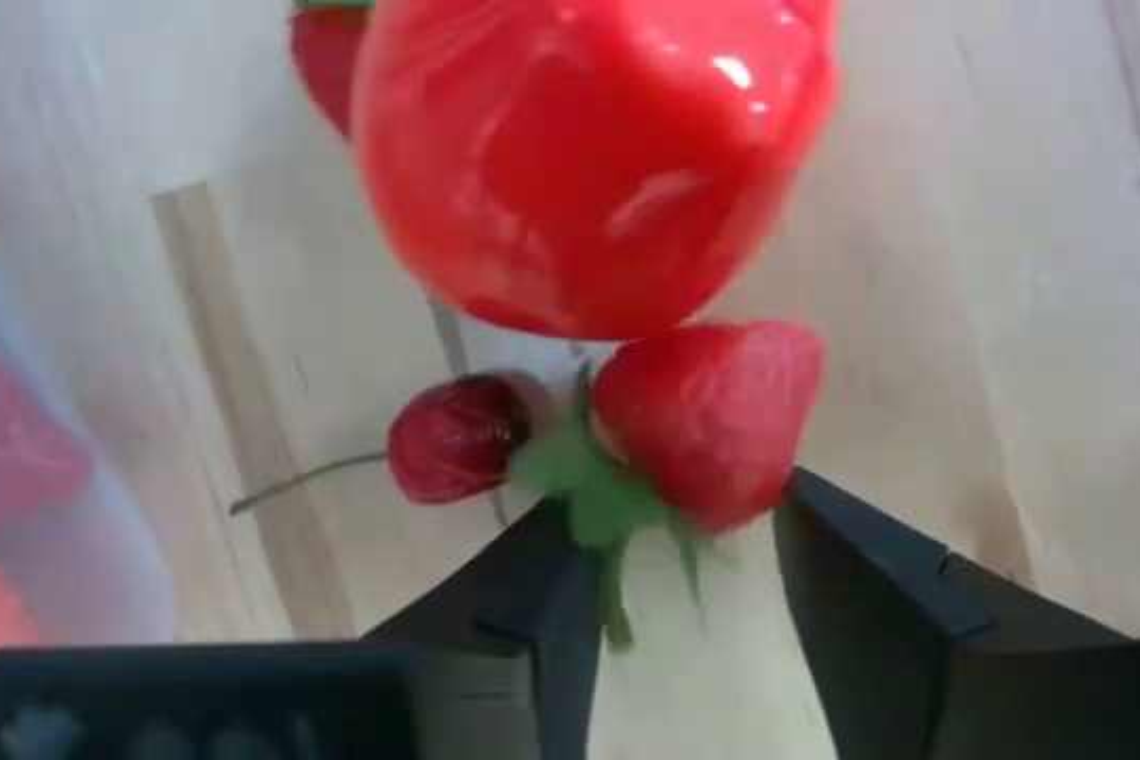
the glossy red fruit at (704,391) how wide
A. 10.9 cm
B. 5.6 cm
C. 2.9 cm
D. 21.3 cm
C.
